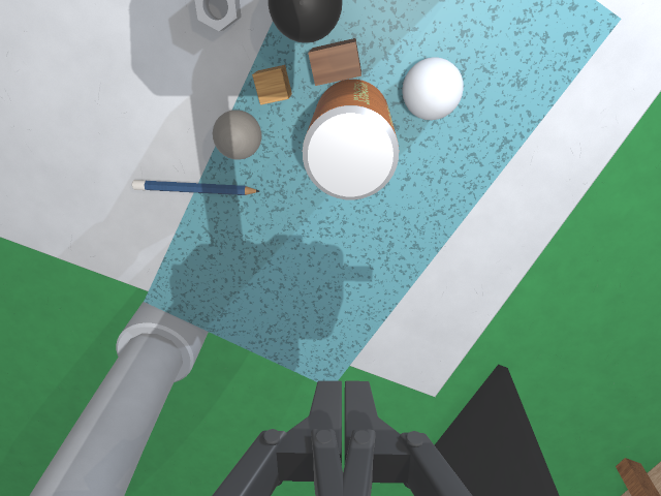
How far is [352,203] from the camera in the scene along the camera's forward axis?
469 millimetres

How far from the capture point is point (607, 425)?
172.3cm

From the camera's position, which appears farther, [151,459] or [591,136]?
[151,459]

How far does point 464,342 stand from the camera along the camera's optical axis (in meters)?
0.543

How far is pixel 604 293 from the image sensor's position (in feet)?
4.824

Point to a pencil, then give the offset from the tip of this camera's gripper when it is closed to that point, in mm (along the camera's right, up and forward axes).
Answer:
[192, 187], offset (-137, 108, 297)

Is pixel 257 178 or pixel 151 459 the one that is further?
pixel 151 459

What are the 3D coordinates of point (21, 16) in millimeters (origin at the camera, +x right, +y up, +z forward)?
(-264, 198, 407)

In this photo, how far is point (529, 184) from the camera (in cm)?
45.2

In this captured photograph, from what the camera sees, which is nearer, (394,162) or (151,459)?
(394,162)

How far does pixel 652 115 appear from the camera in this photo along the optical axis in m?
1.219

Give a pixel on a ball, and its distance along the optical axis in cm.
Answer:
[305, 18], 34.5 cm

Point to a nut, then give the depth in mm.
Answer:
(216, 22), 385 mm

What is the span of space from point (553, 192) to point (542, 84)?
0.339 ft

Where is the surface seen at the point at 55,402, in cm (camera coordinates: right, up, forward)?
(-104.7, -58.7, 181.5)

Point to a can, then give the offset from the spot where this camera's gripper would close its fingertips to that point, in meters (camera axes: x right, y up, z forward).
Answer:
(351, 142), offset (0.010, 0.121, 0.154)

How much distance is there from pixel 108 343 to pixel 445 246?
4.969 ft

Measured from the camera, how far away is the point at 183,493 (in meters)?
2.031

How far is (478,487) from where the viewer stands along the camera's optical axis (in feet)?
4.795

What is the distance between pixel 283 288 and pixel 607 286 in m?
1.301

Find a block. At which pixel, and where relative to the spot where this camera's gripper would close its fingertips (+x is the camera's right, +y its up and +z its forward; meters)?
(335, 62), offset (-0.001, 0.195, 0.209)

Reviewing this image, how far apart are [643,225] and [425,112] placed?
127.4 cm
